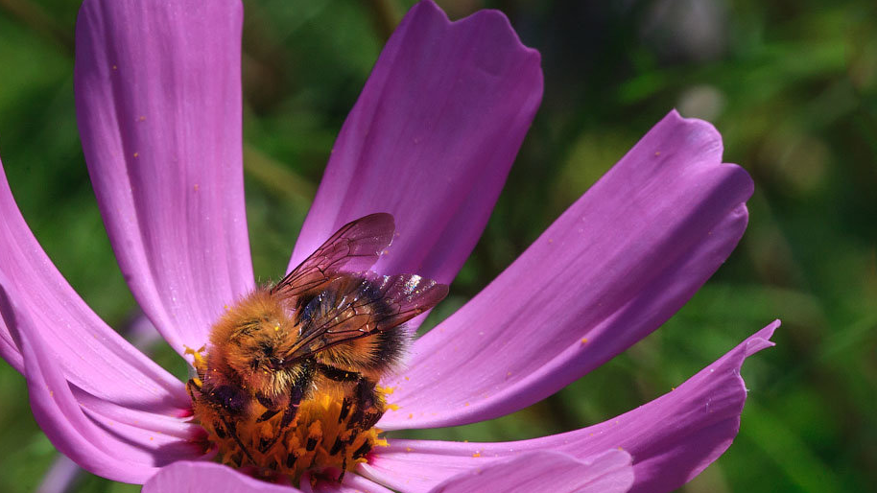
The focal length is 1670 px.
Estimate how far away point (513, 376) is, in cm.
11.7
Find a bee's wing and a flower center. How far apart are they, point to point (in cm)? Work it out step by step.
Bee's wing: at (368, 312), depth: about 11.2 cm
Flower center: at (288, 423), depth: about 11.2 cm
Difference across the image: about 0.9 cm
Depth difference = 11.2 - 11.2 = 0.0 cm
Distance = sqrt(difference across the image^2 + depth difference^2) = sqrt(0.9^2 + 0.0^2) = 0.9 cm
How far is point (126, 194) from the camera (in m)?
0.118
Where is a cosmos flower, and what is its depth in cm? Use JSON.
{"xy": [436, 208], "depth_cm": 12.0}
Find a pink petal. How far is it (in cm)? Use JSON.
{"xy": [639, 432], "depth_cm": 9.9}
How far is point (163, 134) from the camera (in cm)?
11.7
